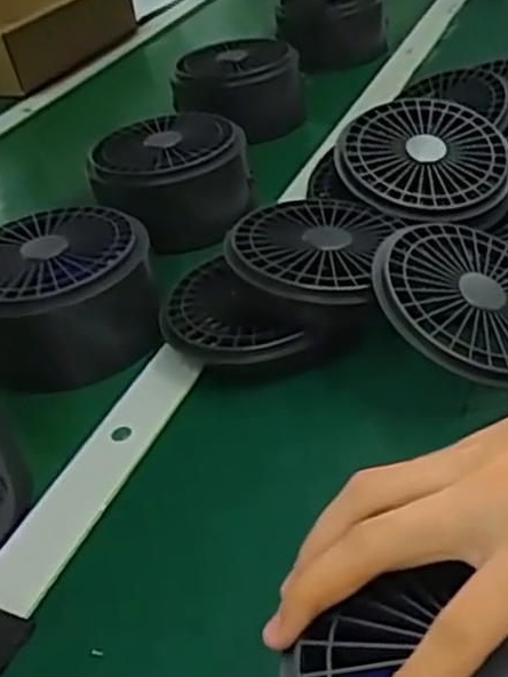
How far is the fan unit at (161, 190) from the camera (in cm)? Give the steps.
Edges: (88, 180), (252, 181)
Real size ≈ 13.8 cm
Size in the image = √((252 - 88)² + (181 - 180)²) = 164 px
Focal length ≈ 790 px
Distance from the camera = focal length × real size / size in the image = 790 × 13.8 / 164 = 66.5 cm
